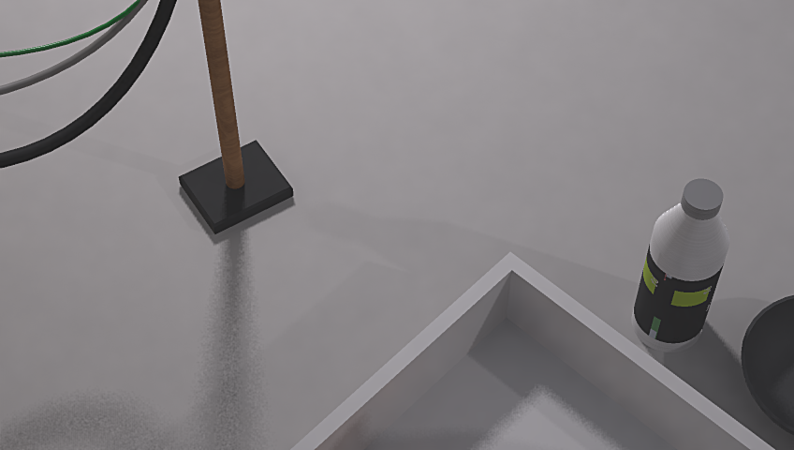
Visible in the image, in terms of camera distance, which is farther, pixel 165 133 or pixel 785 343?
pixel 165 133

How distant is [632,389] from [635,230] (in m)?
0.192

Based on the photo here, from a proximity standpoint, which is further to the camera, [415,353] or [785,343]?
[785,343]

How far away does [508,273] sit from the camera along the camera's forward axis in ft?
3.842

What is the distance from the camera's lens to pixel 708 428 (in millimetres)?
1101

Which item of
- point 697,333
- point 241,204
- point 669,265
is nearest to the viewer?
point 669,265

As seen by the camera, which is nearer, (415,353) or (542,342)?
(415,353)

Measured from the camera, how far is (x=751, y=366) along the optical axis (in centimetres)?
118.0

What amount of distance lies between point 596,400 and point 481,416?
0.097 m

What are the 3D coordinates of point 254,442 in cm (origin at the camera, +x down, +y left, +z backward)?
(17.7, 11.6, -116.1)

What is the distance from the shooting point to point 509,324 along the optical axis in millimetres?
1225

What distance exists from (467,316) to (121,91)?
0.330 metres

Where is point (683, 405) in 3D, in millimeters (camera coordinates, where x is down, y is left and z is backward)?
(140, -222, -1107)

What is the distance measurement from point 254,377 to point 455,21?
45.2cm

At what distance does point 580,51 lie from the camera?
1420 mm

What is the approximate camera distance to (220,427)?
1.170 meters

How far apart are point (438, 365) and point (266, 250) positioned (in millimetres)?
205

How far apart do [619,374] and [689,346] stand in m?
0.097

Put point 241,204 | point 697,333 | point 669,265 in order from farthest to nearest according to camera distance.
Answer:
point 241,204
point 697,333
point 669,265

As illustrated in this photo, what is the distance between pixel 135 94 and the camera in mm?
1385

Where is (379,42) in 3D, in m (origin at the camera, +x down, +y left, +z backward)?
(-0.182, 0.017, -1.426)

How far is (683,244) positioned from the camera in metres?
1.104

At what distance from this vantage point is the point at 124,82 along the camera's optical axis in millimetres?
1124
